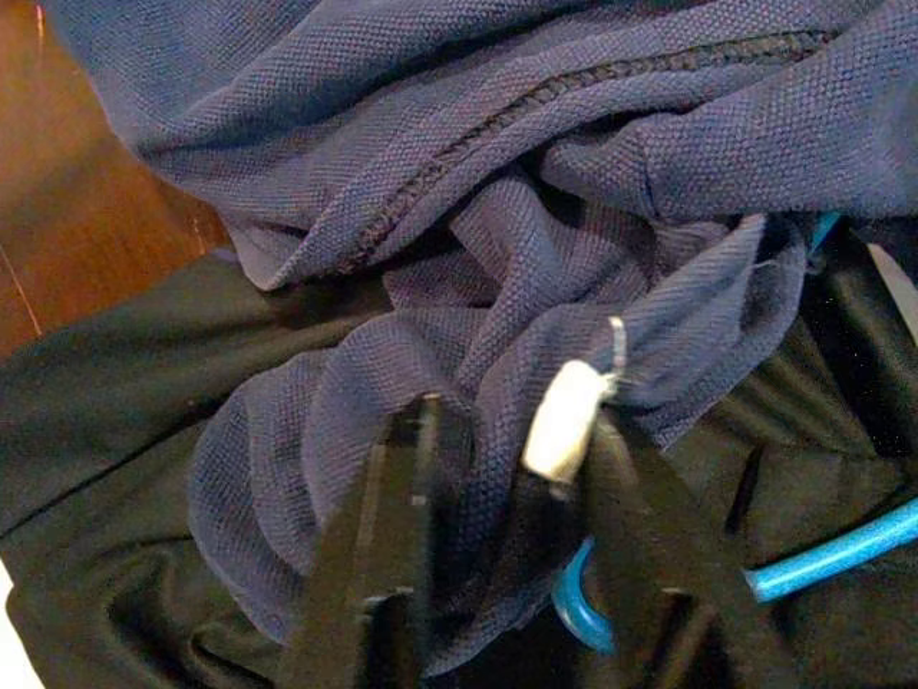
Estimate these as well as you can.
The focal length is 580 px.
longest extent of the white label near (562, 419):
0.02 metres.
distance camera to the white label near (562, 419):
0.09 metres.
